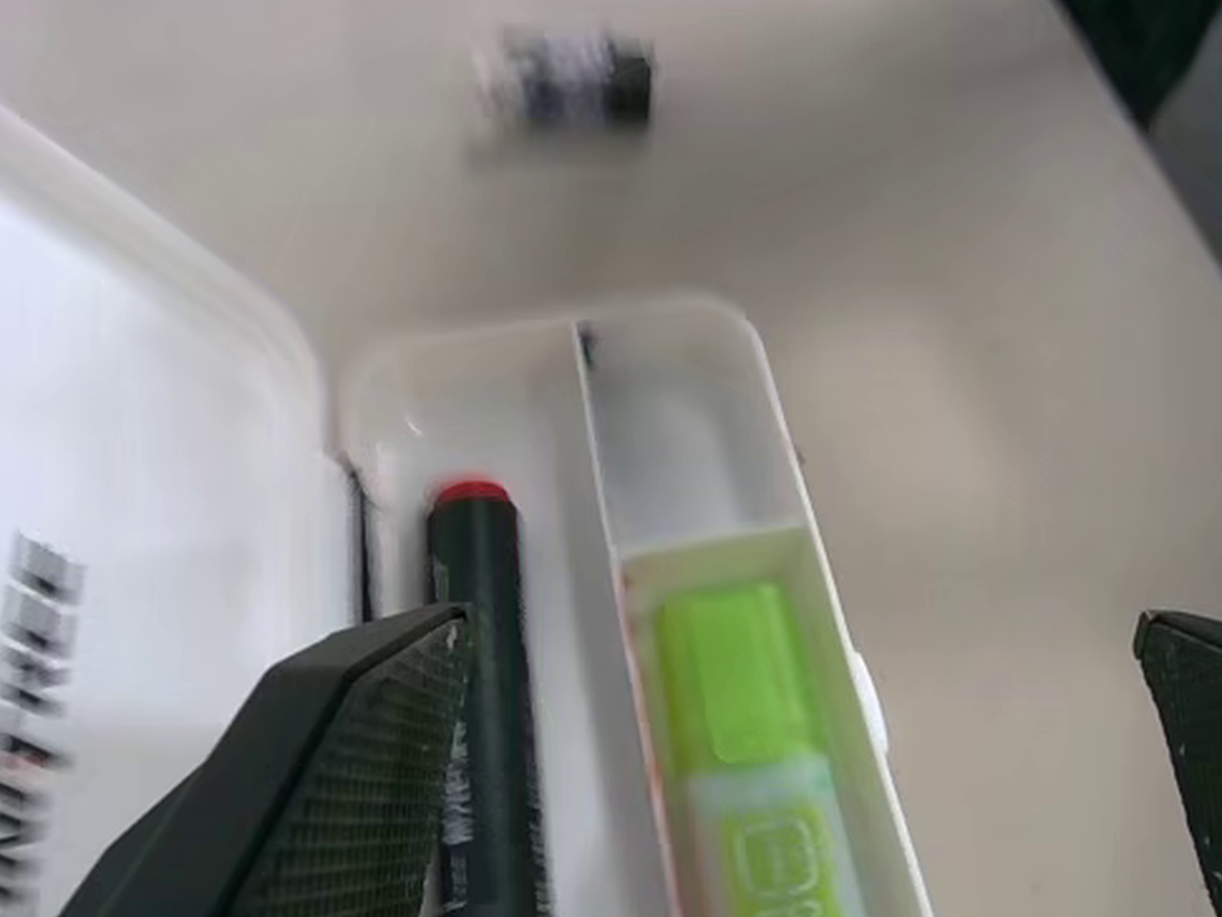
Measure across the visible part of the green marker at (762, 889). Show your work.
Physical size ~ 2.5 cm
Endpoints: (700, 904), (852, 868)
Size in pixels = sqrt((852 - 700)**2 + (904 - 868)**2) = 156 px
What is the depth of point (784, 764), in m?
0.163
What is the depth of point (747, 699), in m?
0.169
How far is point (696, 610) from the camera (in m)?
0.179
